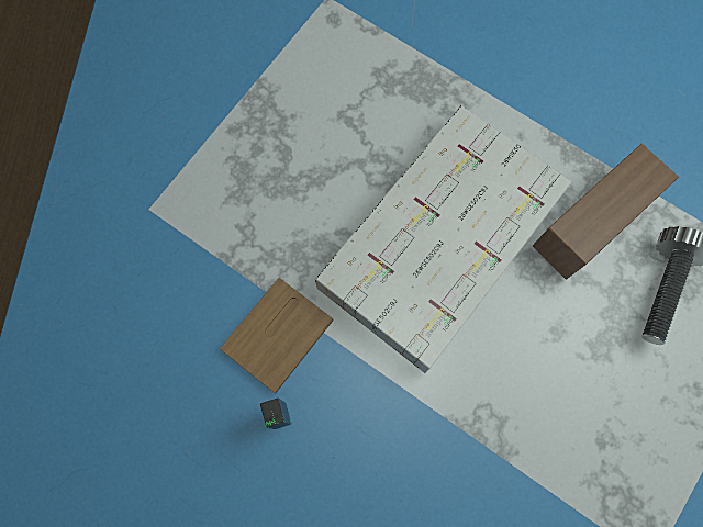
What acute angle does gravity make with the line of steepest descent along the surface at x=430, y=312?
90 deg

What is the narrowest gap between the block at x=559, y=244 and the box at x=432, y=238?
0.7 cm

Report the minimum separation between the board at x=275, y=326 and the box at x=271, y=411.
1.0 cm

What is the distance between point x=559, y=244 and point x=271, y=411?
28.8 cm

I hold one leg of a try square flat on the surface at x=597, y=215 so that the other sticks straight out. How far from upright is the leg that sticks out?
0 deg

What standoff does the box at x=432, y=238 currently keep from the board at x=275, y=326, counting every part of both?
1.4 cm

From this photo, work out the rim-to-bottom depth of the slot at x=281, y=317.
0.3 cm

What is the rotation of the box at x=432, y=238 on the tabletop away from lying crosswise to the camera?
51 deg

